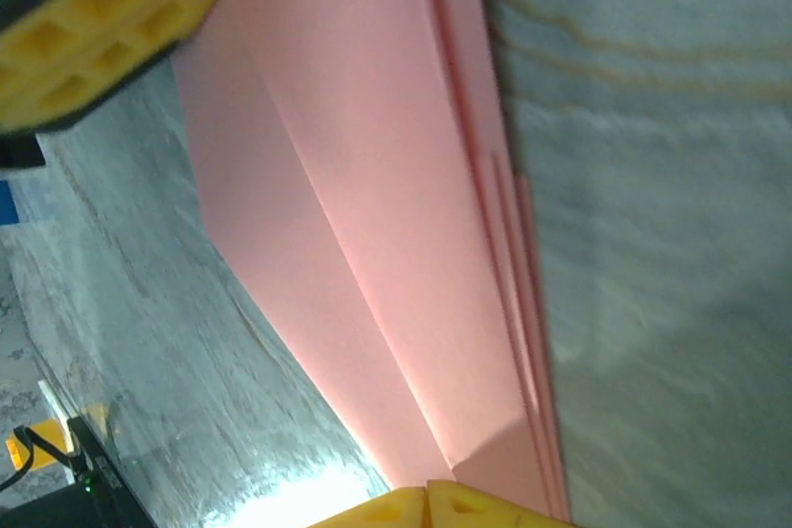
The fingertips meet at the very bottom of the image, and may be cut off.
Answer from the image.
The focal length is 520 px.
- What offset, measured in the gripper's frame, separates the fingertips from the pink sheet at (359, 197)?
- You'd move 1.2 cm left, 5.2 cm up and 2.0 cm forward.
